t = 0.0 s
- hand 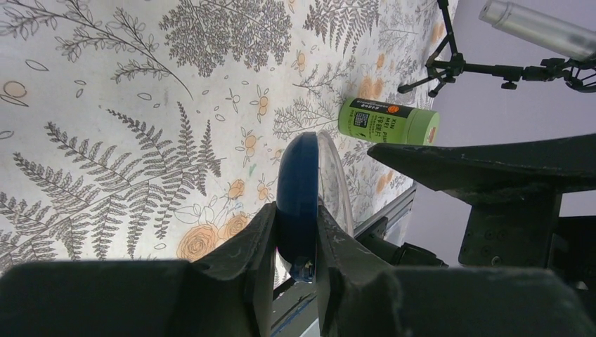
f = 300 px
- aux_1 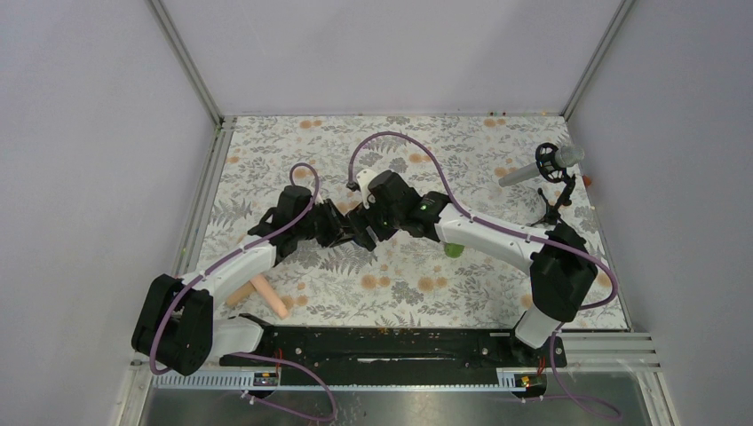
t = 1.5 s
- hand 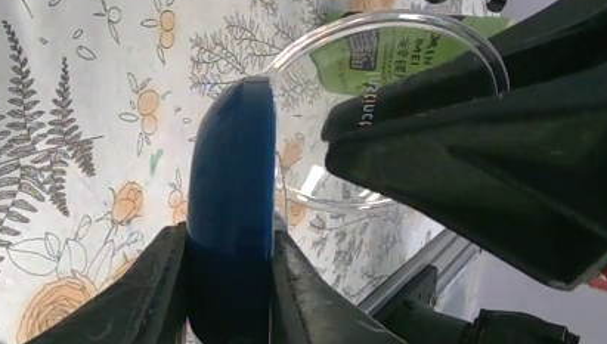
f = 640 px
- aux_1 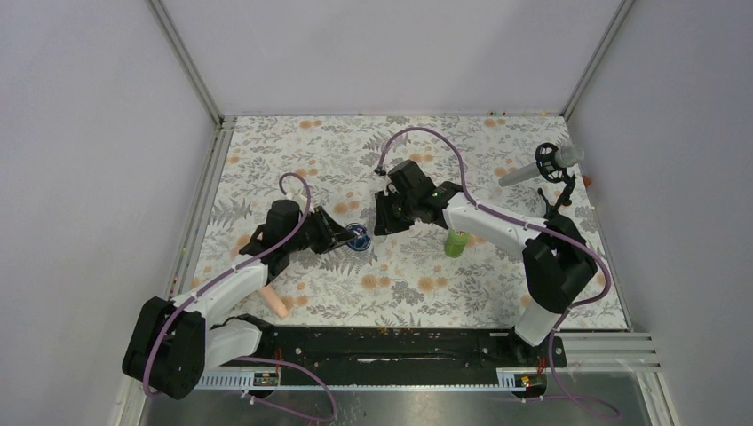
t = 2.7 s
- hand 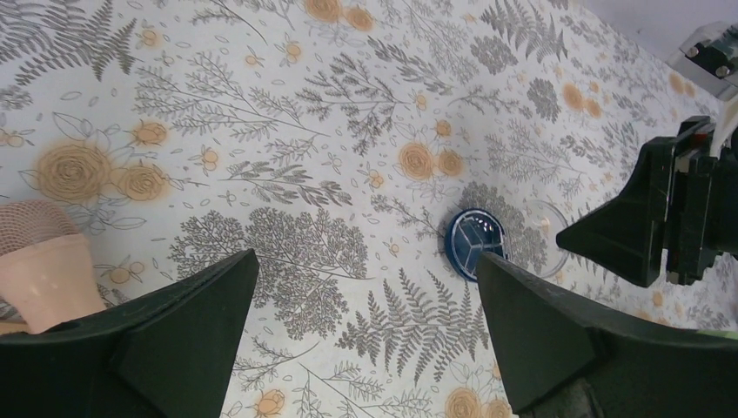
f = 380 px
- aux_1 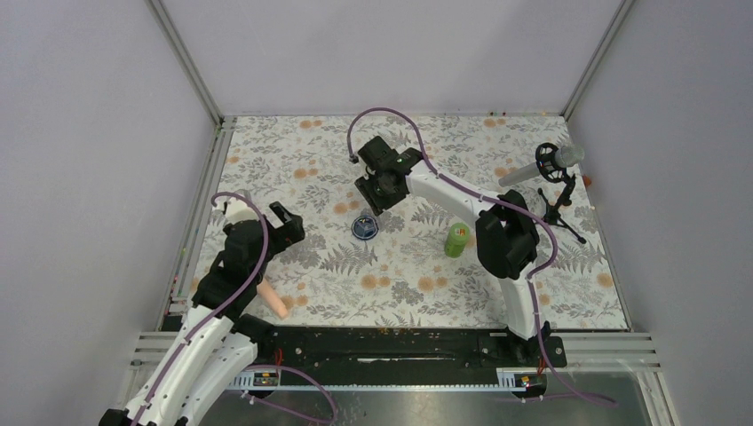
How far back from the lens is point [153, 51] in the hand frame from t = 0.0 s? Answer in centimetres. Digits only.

17.8

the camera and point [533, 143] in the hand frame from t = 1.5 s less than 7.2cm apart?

no

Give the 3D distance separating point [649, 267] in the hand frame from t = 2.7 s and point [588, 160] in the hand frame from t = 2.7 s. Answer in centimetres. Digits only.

28.4

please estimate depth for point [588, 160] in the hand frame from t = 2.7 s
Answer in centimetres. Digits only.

49.4

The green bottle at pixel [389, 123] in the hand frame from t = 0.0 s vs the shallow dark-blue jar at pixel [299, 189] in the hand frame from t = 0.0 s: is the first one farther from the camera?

yes

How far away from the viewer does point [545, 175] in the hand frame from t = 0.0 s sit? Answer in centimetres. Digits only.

13.0

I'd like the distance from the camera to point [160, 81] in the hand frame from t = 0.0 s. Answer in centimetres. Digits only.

18.7

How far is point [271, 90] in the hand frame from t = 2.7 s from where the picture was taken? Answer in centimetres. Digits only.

32.9

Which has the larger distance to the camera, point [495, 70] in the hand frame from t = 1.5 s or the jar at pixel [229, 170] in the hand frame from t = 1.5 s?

point [495, 70] in the hand frame from t = 1.5 s

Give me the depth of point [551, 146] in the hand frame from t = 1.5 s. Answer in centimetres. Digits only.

16.9

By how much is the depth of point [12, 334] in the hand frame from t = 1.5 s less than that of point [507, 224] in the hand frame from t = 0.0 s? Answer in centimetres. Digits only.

8.2

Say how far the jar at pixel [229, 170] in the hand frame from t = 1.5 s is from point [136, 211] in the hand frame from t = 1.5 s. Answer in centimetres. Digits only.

15.4

